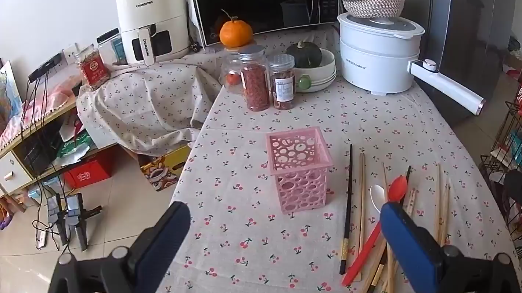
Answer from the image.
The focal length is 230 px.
Out of the white electric pot at x=380, y=50 and the red spoon at x=396, y=191, closest to the camera is the red spoon.
For the pink perforated utensil holder at x=301, y=160, the width is 2.9 inches.
At its longest, the pink perforated utensil holder at x=301, y=160 measures roughly 4.7 inches.
In camera coordinates, the pink perforated utensil holder at x=301, y=160 has a depth of 13.8 inches.
